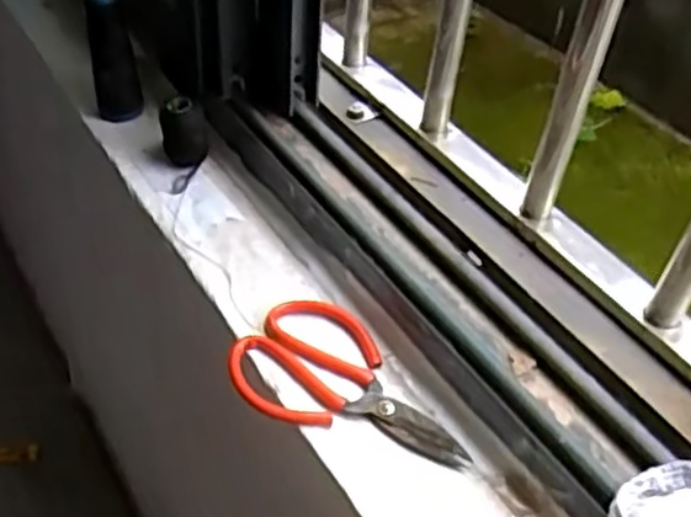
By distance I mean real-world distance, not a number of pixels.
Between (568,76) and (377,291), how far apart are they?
179 mm

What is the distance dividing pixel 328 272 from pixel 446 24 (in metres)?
0.203

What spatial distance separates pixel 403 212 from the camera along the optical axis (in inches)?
22.47

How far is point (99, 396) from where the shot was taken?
4.656ft

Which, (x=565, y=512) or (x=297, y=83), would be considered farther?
(x=297, y=83)

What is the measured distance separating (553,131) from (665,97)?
1.875 m

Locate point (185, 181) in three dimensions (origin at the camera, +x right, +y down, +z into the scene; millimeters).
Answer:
(-122, -58, 609)

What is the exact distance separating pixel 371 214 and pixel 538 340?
147 mm

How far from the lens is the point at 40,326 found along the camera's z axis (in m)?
1.589

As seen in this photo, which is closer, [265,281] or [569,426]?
[569,426]

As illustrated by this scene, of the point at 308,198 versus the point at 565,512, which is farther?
the point at 308,198

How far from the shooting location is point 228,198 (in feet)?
1.987

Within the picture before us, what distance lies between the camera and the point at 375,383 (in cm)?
49.2

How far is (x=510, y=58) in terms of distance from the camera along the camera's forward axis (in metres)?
2.213

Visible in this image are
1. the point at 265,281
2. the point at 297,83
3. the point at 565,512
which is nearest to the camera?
the point at 565,512

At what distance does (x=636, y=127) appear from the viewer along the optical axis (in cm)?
208.9

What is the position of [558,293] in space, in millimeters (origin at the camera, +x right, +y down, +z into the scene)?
(138, 24, 561)

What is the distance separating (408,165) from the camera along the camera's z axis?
0.662 metres

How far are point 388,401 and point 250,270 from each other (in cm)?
14.4

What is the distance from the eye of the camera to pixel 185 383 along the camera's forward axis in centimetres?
136.2

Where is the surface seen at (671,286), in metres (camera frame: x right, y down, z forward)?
(0.192, 0.018, 0.519)

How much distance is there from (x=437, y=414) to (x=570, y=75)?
0.229 metres

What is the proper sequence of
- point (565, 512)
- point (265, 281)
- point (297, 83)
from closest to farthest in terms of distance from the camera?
1. point (565, 512)
2. point (265, 281)
3. point (297, 83)
